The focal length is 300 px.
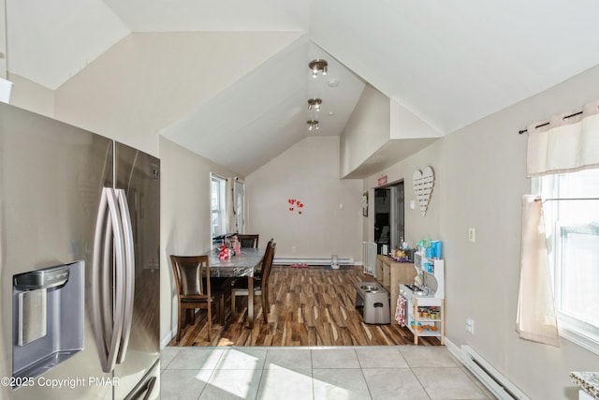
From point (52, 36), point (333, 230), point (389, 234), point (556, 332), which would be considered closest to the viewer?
point (556, 332)

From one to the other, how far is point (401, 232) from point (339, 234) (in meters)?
2.69

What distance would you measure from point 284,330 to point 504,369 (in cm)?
216

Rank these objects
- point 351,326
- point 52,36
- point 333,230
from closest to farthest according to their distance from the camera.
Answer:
1. point 52,36
2. point 351,326
3. point 333,230

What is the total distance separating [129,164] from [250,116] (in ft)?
9.38

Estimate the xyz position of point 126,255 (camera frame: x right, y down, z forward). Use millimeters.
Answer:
(-700, 224, 1201)

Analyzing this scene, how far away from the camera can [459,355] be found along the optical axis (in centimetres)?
281

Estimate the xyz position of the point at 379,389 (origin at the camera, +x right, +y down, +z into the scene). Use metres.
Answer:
(0.64, 1.50, 2.36)

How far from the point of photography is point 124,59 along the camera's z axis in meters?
3.00

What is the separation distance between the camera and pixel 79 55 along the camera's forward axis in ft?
9.32

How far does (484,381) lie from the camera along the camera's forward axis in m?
2.39

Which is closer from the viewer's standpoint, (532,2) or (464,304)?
(532,2)

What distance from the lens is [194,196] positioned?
400 cm

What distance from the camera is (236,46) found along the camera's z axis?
298 centimetres

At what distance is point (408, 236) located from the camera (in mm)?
4301

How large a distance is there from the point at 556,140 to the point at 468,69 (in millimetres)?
780

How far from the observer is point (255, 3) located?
2.54 metres

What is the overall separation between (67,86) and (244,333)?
126 inches

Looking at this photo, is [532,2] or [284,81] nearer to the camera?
[532,2]

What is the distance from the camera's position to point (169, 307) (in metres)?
3.21

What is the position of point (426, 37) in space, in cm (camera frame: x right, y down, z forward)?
(90, -115, 210)

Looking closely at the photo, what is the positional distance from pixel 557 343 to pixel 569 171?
999 mm

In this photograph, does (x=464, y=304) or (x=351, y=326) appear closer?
(x=464, y=304)
